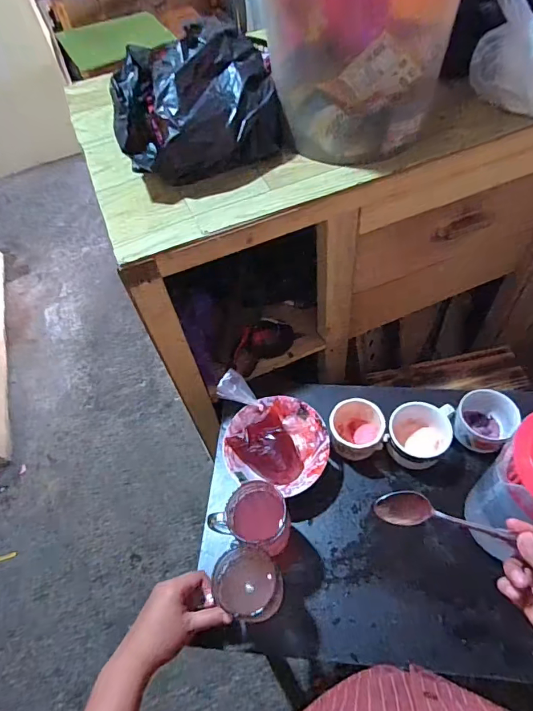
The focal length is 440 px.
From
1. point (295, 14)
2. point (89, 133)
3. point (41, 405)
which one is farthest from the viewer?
point (41, 405)

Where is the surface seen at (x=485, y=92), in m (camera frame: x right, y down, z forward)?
(0.312, -0.374, 0.641)

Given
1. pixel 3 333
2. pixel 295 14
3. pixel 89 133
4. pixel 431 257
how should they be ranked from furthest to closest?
pixel 3 333, pixel 431 257, pixel 89 133, pixel 295 14

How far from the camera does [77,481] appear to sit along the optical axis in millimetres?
1575

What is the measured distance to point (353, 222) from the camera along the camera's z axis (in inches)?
25.61

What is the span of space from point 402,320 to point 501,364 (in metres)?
0.220

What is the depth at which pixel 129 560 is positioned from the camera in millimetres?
1395

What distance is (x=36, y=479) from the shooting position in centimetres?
159.3

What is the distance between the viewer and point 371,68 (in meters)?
0.519

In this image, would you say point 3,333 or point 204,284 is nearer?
point 204,284

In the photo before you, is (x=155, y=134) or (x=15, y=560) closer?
(x=155, y=134)

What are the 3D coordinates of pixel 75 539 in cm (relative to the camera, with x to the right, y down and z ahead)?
(-63.1, 60.9, 146.3)

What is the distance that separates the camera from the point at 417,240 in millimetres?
819

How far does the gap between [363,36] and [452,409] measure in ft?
1.609

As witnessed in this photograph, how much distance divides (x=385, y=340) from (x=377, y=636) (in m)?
0.623

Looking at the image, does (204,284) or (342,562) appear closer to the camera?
(342,562)

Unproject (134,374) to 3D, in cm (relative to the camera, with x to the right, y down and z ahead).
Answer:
(-52.8, 7.6, 179.3)

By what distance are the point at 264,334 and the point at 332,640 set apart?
0.506 metres

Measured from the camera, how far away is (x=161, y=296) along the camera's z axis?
60.7 cm

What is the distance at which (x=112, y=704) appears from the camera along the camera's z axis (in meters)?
0.399

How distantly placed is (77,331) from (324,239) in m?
1.594

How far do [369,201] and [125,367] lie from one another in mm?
1413

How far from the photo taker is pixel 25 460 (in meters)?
1.620
